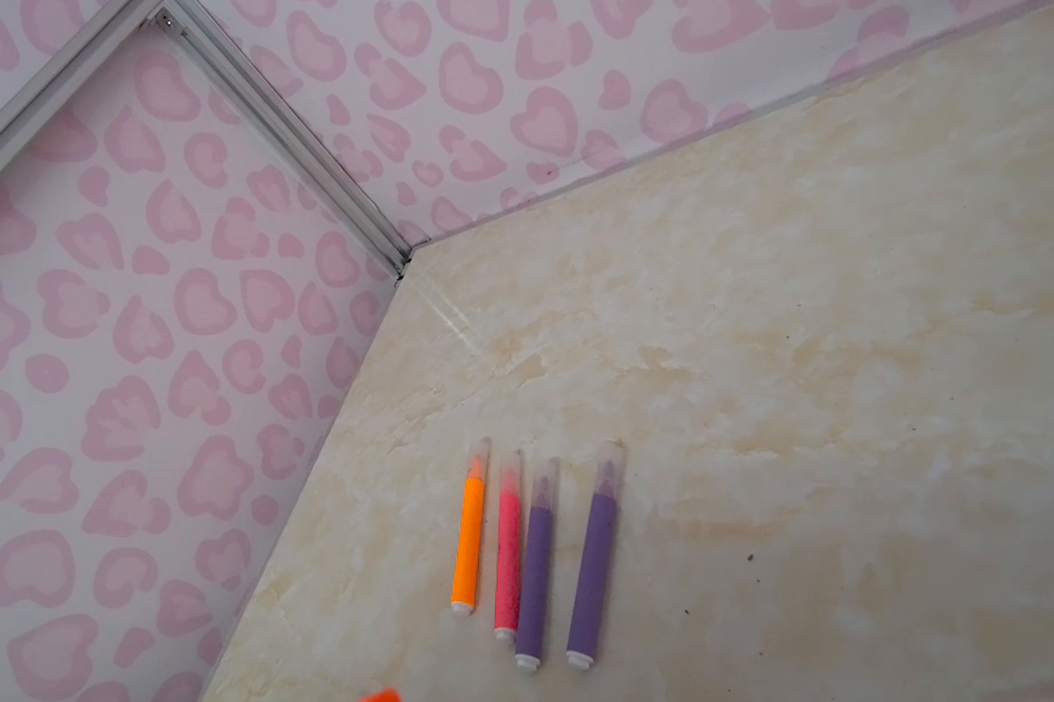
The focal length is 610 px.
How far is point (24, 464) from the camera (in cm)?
56.2
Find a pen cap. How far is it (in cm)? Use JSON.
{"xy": [609, 461], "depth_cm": 39.9}
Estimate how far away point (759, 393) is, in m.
0.365
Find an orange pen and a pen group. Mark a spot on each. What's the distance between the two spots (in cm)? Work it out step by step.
Orange pen: at (464, 597), depth ≈ 41.4 cm
Pen group: at (525, 567), depth ≈ 39.5 cm
Offset in the image plane ≈ 4.5 cm
Depth offset = 41.4 - 39.5 = 1.9 cm
Total distance = sqrt(offset in the image plane^2 + depth offset^2) = sqrt(4.5^2 + 1.9^2) = 4.9 cm
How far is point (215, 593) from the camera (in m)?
0.676
